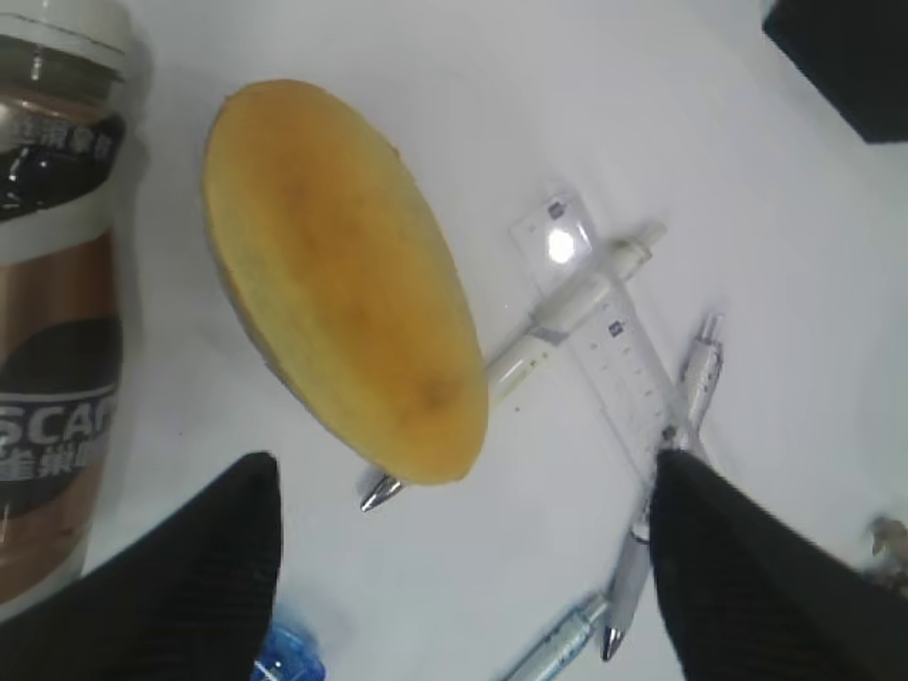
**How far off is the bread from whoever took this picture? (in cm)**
16.8

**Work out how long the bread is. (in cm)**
11.5

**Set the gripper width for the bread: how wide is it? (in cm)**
5.7

